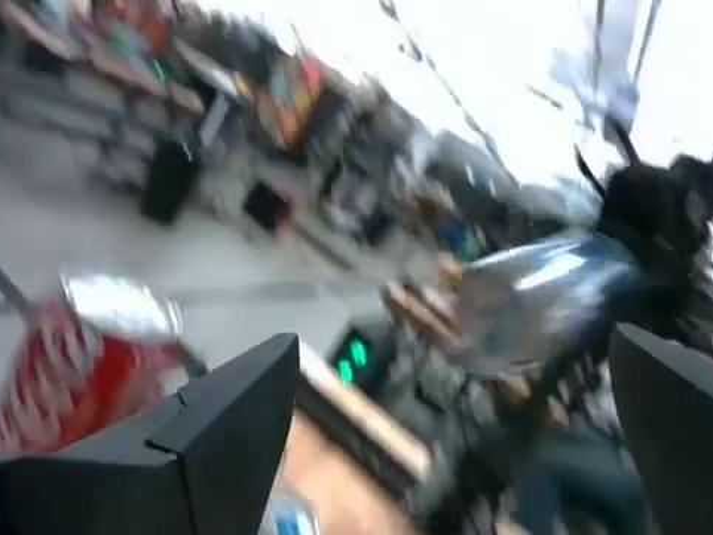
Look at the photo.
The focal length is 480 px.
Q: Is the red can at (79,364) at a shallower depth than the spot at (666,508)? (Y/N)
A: N
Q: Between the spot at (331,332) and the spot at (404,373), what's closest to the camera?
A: the spot at (404,373)
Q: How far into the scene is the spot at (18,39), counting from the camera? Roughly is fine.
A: 2.9 m
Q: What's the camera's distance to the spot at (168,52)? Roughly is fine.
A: 3.9 m
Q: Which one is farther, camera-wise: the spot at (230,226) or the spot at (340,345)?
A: the spot at (230,226)
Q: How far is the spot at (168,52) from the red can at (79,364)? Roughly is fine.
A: 4.3 m
